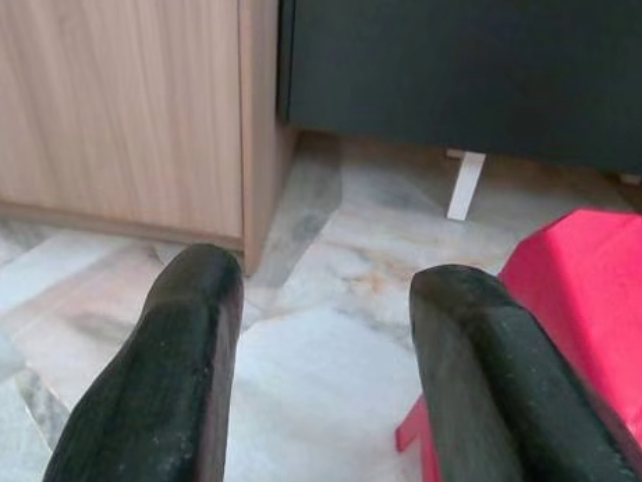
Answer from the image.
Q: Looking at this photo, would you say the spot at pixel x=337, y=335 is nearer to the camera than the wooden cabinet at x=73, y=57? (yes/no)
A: No.
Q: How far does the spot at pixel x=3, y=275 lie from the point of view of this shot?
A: 96.2 cm.
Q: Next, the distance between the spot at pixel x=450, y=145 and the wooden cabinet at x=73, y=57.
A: 60.0 cm.
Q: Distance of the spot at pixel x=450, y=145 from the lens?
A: 97.1 cm.
